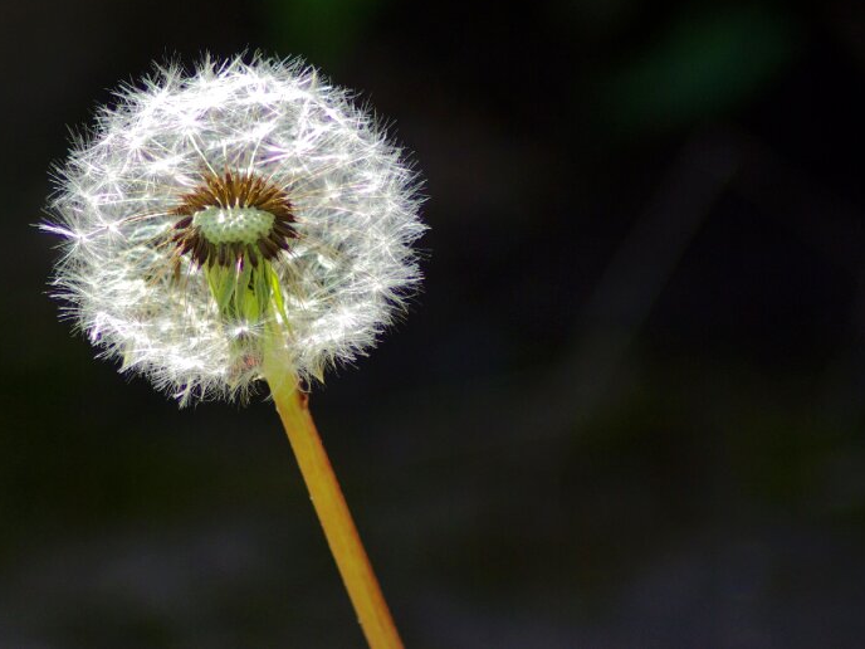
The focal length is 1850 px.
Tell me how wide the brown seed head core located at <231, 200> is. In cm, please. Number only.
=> 1.5
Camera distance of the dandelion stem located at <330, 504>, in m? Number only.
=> 0.185
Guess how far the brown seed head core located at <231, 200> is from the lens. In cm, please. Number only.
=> 22.3
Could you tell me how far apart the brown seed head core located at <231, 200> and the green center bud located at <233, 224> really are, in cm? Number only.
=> 0.6
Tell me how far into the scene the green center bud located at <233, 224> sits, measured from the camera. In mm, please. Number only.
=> 217
